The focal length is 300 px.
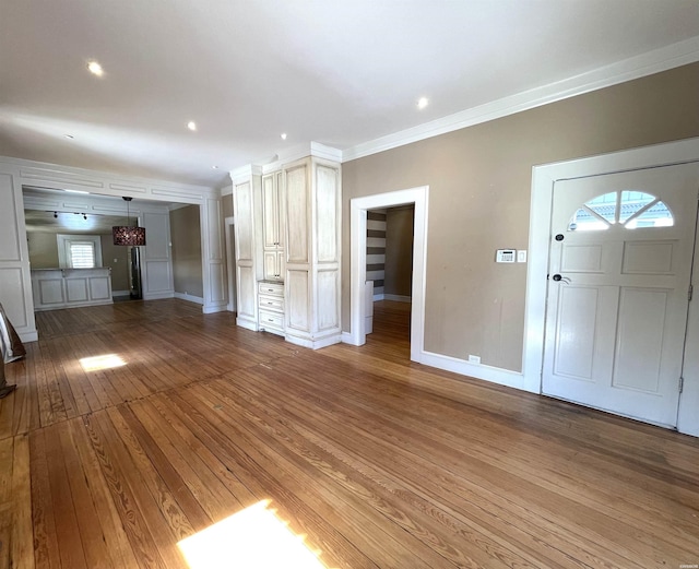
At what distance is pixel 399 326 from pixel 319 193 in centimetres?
298

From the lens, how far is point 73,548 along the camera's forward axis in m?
1.40

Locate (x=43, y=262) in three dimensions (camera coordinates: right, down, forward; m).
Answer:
(-9.79, -0.70, 9.52)

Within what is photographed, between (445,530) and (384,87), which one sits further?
(384,87)

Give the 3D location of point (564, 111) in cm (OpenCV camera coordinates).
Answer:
(193, -155, 268)

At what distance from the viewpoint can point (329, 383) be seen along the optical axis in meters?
3.22

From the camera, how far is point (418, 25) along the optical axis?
196cm

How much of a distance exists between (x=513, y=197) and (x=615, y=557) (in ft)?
8.85

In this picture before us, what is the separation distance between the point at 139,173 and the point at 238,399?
5179mm

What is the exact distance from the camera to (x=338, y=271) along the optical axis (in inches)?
183

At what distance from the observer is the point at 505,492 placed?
5.74 feet

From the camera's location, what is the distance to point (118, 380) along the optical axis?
10.9 feet

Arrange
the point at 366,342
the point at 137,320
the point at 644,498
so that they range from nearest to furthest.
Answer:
the point at 644,498, the point at 366,342, the point at 137,320

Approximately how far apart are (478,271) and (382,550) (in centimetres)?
263

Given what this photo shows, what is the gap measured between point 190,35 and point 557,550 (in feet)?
12.0

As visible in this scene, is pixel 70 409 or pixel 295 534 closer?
pixel 295 534

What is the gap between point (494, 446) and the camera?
7.12ft

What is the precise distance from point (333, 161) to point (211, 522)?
422 cm

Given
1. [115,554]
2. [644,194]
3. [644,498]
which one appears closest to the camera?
[115,554]

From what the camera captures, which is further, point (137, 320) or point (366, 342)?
point (137, 320)

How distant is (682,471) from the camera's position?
1.90 meters

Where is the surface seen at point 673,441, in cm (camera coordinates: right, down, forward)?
(239, 116, 220)

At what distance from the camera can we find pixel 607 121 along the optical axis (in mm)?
2484
